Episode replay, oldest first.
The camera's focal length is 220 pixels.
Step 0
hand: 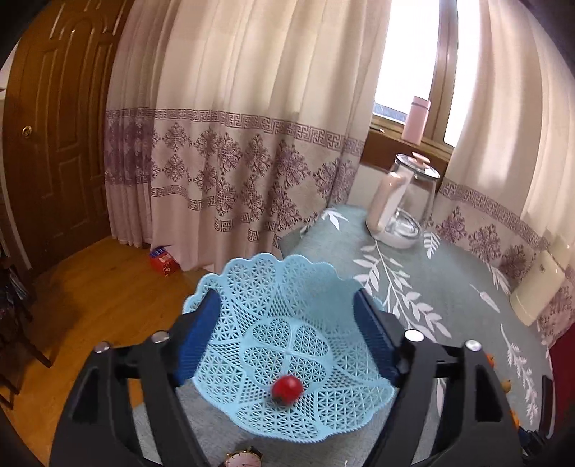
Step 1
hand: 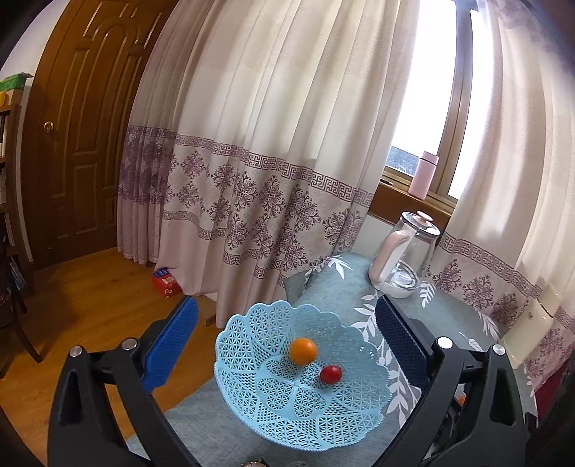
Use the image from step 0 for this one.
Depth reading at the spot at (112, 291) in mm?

966 mm.

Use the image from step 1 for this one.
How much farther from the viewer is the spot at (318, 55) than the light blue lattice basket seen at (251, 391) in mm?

376 mm.

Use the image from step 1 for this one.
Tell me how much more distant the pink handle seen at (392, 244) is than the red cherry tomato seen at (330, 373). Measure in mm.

179 mm.

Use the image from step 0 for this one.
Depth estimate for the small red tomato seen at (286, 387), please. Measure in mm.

162 mm.

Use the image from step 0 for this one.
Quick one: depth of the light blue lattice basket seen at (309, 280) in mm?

281 mm.

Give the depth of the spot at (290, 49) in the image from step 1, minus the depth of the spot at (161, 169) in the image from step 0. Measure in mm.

-371 mm.

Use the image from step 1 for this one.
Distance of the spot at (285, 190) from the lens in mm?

743 mm.

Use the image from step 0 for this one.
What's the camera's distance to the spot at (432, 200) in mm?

426 mm.

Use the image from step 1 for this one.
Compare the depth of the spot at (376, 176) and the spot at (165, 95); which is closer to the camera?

The spot at (376, 176).

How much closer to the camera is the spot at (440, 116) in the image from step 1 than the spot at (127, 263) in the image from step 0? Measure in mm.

535 mm.

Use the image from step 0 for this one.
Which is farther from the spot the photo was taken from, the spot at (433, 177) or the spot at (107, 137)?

The spot at (107, 137).

